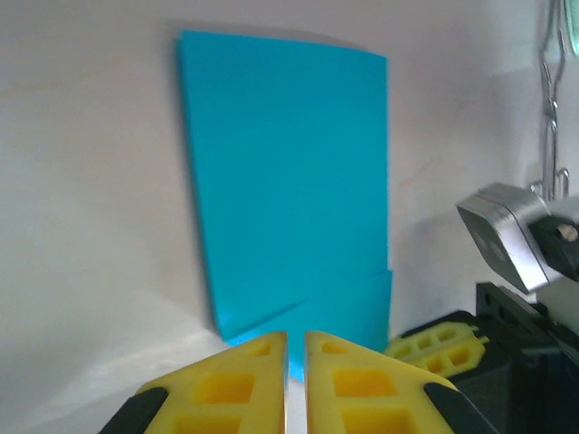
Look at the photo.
The in-plane displacement between the gripper axis and the blue paper near (286, 115) amounts to 0.00 metres left and 0.05 metres up.
In the gripper's forward direction, the gap from the tips to the blue paper near (286, 115) measures 0.07 metres.
